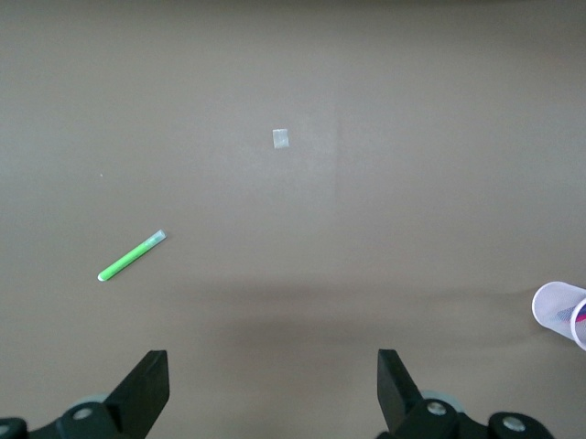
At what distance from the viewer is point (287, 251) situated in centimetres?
59.0

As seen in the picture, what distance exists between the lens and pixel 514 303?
23.36 inches

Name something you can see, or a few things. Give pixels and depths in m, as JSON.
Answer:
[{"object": "holder", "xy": [560, 312], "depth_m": 0.565}]

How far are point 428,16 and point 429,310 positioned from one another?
481mm

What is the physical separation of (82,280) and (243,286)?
272 millimetres

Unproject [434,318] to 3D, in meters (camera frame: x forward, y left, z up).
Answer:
(0.595, -0.233, -0.161)

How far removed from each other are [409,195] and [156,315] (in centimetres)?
46.9

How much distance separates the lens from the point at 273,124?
579 mm

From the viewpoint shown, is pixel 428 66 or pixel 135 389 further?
pixel 428 66

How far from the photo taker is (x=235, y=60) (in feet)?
1.88

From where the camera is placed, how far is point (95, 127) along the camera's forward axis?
1.903 ft

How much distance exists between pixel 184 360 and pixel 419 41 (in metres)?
0.66

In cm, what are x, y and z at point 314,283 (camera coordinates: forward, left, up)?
(59.3, -3.1, -9.9)

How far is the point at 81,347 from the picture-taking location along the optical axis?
60.1cm

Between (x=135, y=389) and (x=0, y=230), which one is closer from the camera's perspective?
(x=135, y=389)

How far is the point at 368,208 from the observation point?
0.59m

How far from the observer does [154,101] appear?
1.894 feet
